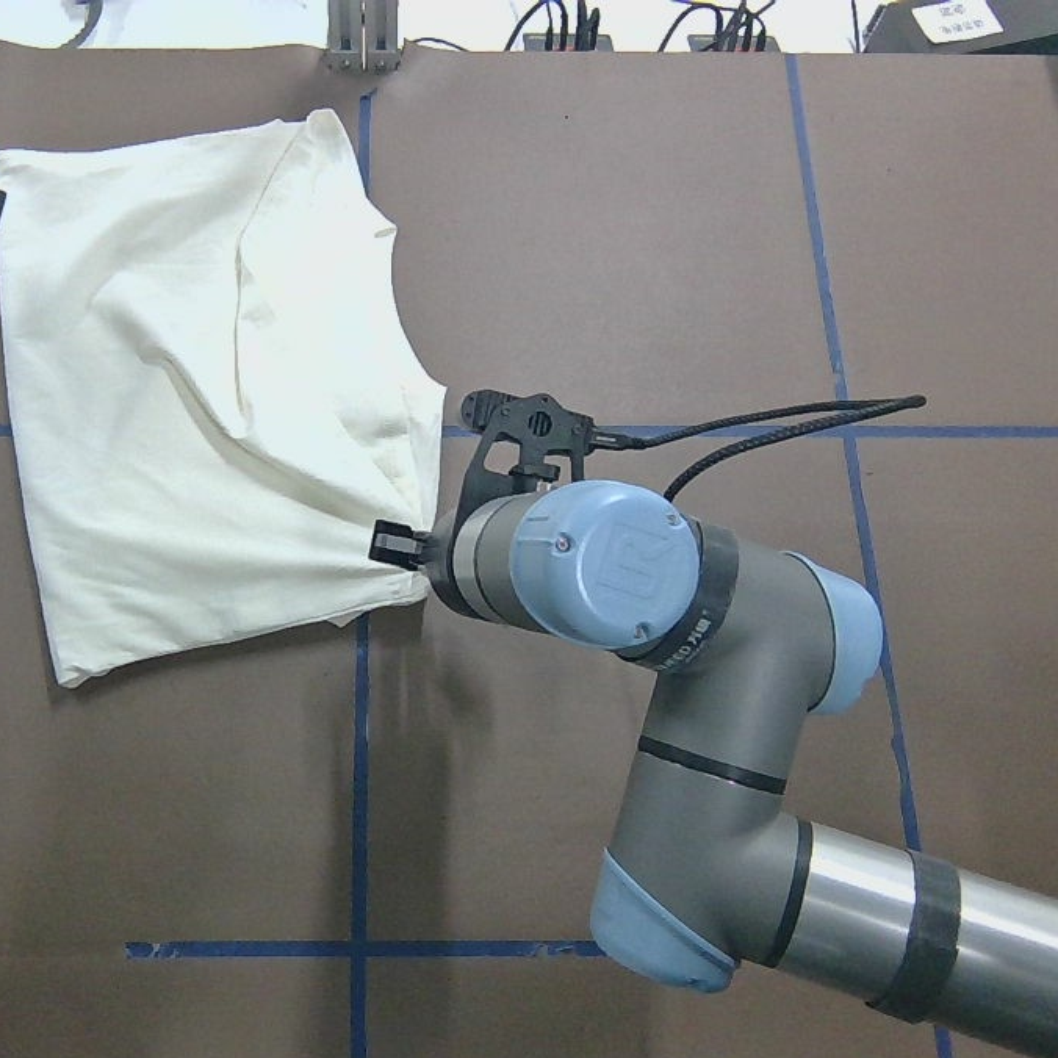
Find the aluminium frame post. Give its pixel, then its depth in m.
(360, 35), 0.990 m
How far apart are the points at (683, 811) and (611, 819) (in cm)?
26.6
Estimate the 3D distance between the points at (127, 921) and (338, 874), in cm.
15.0
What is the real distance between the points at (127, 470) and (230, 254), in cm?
22.2
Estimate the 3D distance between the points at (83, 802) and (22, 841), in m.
0.050
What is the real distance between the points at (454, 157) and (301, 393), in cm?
28.4
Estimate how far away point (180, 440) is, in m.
0.872
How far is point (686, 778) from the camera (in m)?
0.536
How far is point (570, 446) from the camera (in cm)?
65.1
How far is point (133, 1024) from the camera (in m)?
0.739
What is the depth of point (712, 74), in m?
1.034
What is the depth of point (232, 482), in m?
0.859
